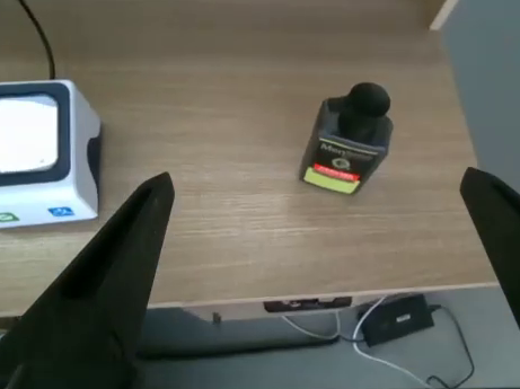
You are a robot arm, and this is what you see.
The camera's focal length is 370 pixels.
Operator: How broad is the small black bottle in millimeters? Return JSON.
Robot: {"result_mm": 64}
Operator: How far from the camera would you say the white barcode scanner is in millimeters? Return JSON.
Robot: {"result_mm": 304}
